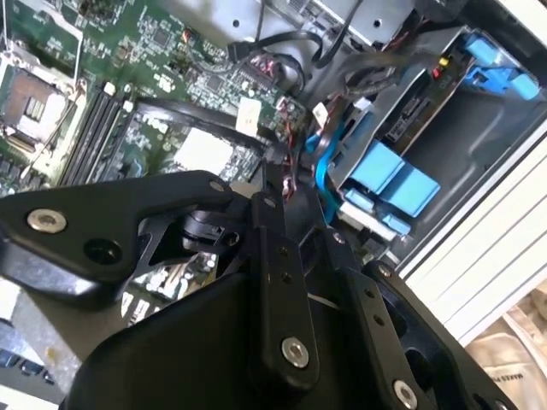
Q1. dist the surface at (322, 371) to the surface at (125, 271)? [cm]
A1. 4.5 centimeters.

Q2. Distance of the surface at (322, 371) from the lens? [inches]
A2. 2.8 inches.

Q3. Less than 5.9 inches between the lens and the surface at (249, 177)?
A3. No.

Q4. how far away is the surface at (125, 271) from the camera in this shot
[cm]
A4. 6.6 centimeters.

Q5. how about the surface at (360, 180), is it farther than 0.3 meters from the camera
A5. No.

